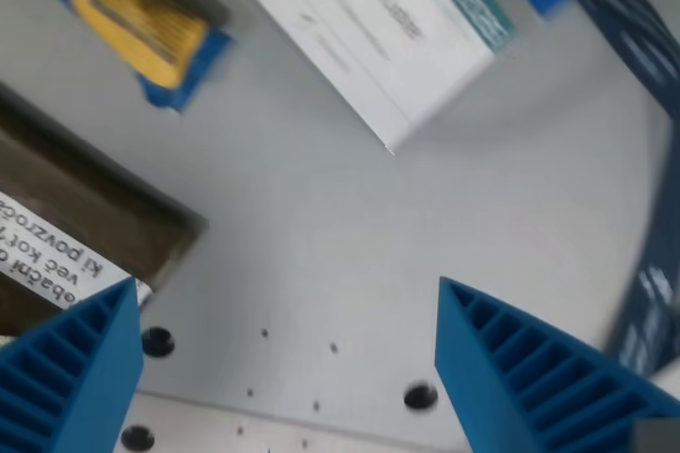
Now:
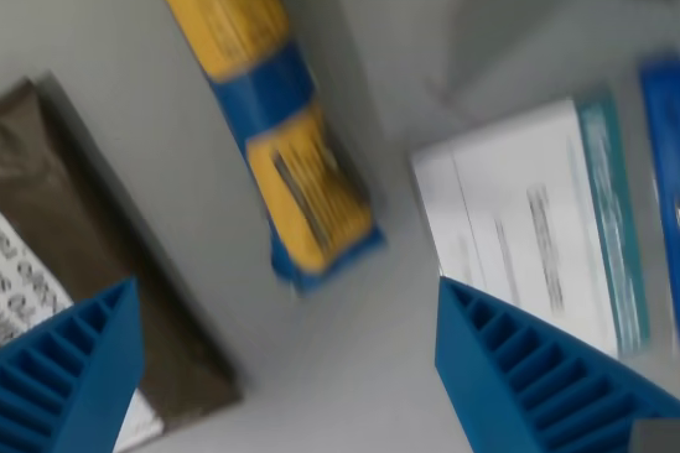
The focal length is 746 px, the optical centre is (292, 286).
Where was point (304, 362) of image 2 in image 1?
[232, 183]
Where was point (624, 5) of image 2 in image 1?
out of view
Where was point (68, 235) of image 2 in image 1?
out of view
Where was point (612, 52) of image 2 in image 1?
out of view
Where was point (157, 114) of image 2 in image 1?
[12, 21]
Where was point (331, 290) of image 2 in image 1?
[221, 109]
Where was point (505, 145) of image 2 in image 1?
out of view
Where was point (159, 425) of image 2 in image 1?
[146, 288]
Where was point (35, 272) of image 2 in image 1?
out of view
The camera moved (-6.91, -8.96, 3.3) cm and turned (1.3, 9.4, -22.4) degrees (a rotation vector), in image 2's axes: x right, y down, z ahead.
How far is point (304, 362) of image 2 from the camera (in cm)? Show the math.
Match in image 1: (232, 183)
Lens distortion: small
Without the rotation = (232, 183) rotated by (-1.3, -9.4, 22.4) degrees = (152, 158)
Parallax in y = 158 - 362 = -204 px
Pixels from centre = 158 - 286 = -128 px
Depth = (focal length · move down - pixels from centre · move ahead) / parallax = (746 · (-8.96) - (-128) · 3.3) / (-204) = (-6684.16 - (-422.4)) / (-204) = -6261.76 / (-204) = 30.7 cm
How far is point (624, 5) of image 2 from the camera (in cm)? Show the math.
Match in image 1: out of view, so can't triangulate
Depth by eye ≈ 25.2 cm
